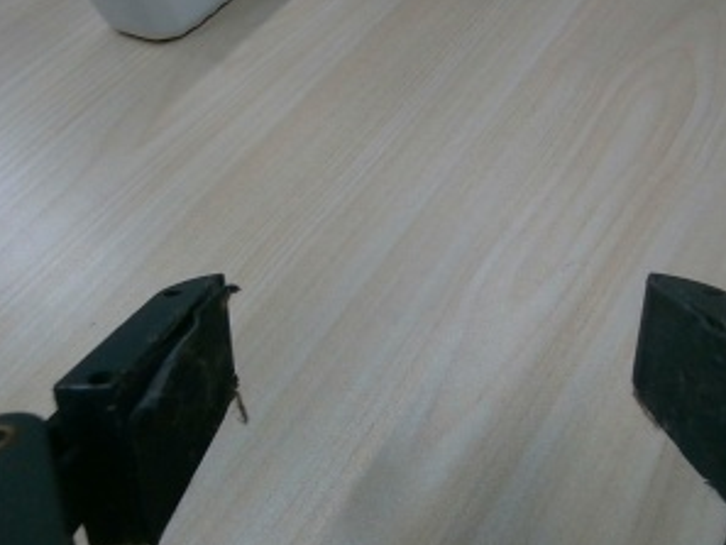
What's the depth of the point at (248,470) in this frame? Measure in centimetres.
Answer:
14.6 centimetres.
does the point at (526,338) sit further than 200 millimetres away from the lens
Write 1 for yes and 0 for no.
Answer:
0
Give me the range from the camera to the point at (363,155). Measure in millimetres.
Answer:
202 millimetres.
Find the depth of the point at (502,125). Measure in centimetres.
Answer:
19.4 centimetres.
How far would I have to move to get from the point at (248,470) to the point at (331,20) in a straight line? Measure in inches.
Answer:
8.2 inches.
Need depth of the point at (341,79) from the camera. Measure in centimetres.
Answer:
23.0 centimetres.
